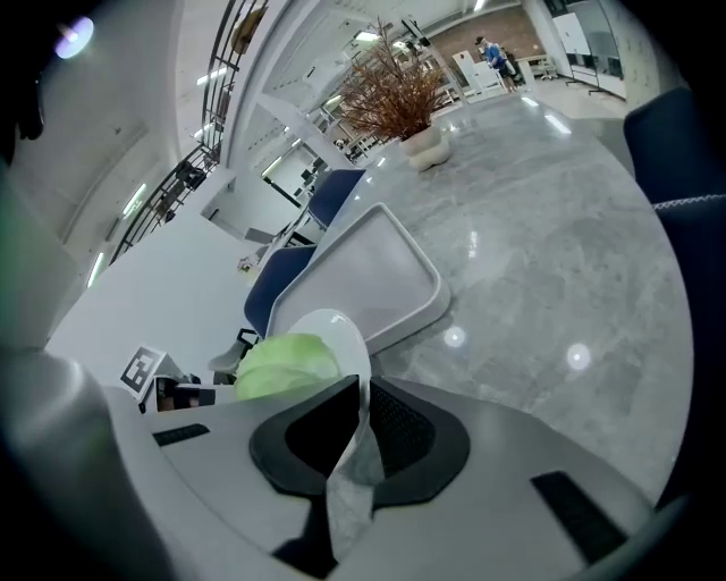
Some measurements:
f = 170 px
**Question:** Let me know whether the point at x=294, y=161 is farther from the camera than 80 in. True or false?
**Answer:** true

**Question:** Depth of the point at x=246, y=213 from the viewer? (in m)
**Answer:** 3.956 m, roughly.

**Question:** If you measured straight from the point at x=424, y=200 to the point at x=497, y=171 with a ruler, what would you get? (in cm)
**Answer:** It's about 12.7 cm.

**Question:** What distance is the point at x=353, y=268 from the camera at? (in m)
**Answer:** Roughly 0.290 m.

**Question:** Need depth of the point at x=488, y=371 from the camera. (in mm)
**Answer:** 112 mm from the camera.

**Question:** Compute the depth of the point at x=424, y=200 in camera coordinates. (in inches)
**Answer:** The depth is 10.7 in.

